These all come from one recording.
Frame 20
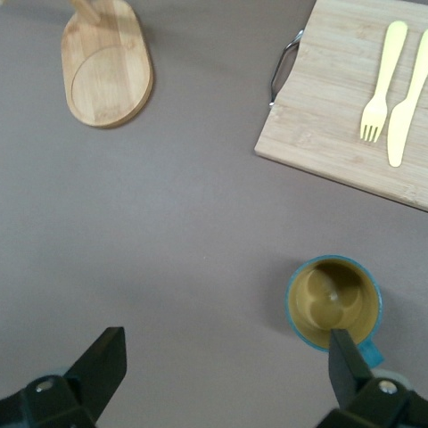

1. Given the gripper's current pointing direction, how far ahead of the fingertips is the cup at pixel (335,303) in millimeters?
about 216 mm
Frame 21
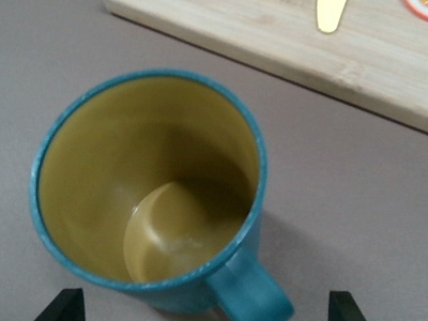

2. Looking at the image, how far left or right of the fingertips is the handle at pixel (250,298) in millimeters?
16 mm right
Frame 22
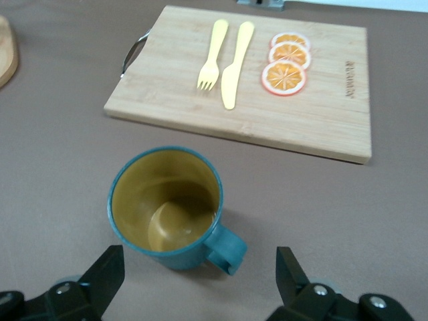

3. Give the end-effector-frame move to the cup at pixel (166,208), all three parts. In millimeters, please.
43 mm left; 4 mm up; 111 mm forward
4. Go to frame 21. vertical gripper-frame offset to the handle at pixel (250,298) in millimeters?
20 mm up
